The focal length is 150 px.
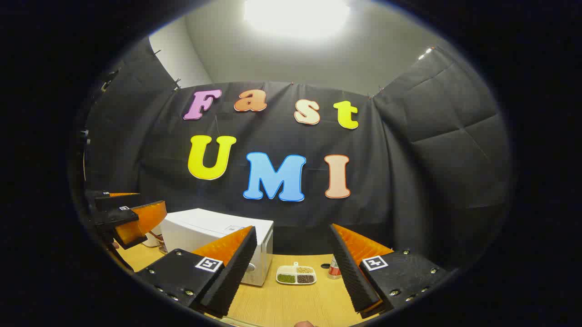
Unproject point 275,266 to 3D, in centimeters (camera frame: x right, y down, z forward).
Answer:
(-7.3, 52.6, 51.8)

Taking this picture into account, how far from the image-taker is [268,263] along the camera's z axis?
1.534 feet

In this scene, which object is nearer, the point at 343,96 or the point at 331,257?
the point at 331,257

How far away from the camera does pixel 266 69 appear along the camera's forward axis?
1981 millimetres

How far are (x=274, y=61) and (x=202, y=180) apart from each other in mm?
2377

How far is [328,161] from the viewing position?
2.786 feet

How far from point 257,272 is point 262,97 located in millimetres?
1179

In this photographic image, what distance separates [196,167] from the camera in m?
0.792

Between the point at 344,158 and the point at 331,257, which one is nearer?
the point at 331,257

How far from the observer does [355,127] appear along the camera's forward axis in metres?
0.933

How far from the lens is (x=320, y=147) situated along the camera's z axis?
884 millimetres

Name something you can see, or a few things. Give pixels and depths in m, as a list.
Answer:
- white divided plate [296,275]: 0.438 m
- microwave oven [213,236]: 0.336 m
- small red-labelled container [334,268]: 0.416 m

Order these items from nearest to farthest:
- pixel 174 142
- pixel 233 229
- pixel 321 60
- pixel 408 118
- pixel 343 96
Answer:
1. pixel 233 229
2. pixel 408 118
3. pixel 174 142
4. pixel 343 96
5. pixel 321 60

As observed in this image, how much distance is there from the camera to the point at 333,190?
802 mm

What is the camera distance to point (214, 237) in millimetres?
334

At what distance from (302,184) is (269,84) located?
3.167 feet

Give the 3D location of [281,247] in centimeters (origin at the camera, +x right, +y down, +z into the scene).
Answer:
(-5.9, 52.3, 71.0)

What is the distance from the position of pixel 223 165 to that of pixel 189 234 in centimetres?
54.9
